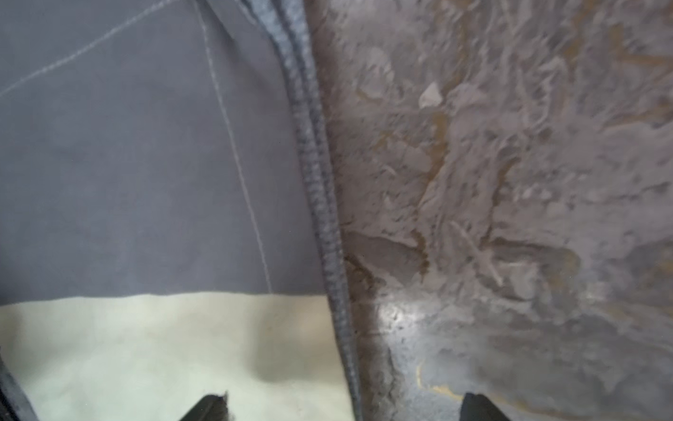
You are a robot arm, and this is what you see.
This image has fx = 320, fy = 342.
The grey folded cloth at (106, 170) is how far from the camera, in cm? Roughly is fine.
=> 11 cm
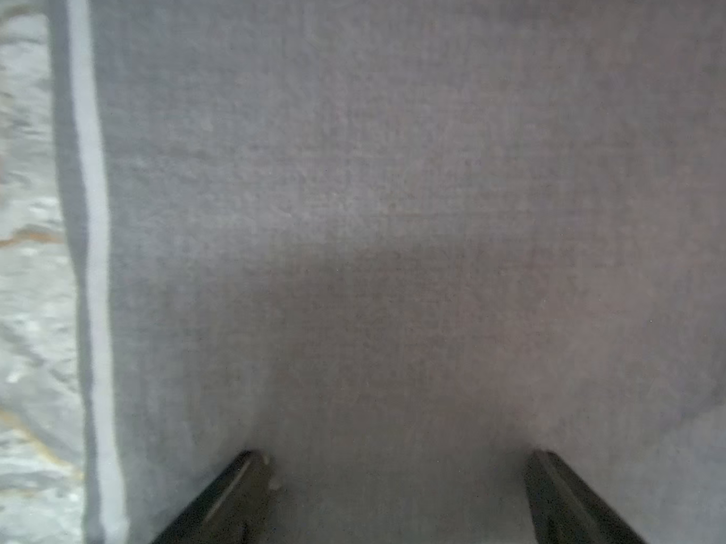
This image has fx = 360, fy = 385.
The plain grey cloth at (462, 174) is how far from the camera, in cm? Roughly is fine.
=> 9 cm
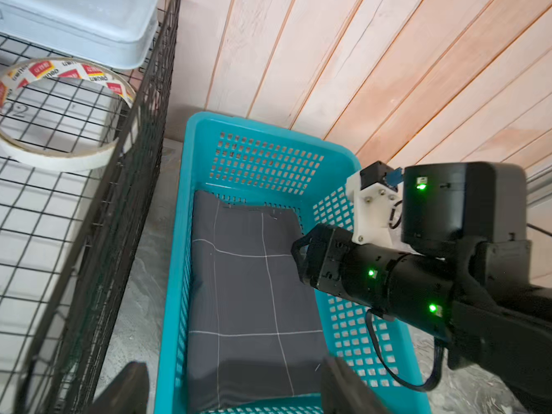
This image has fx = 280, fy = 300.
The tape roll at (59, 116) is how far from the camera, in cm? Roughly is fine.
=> 16 cm
